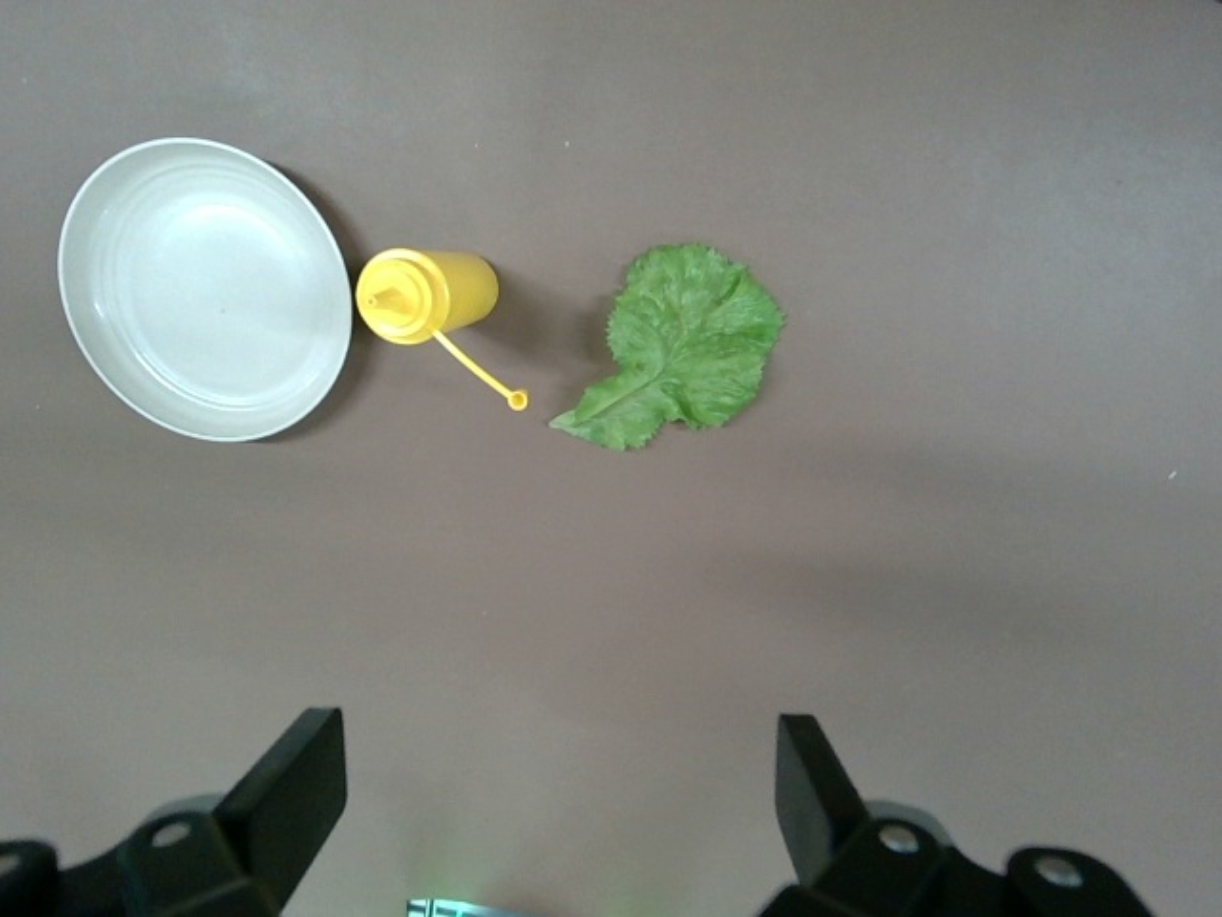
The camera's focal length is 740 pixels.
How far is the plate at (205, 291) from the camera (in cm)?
49.4
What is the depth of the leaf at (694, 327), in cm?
50.5
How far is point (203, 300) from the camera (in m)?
0.509
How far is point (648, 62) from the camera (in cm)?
46.2
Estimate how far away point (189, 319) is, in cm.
51.3
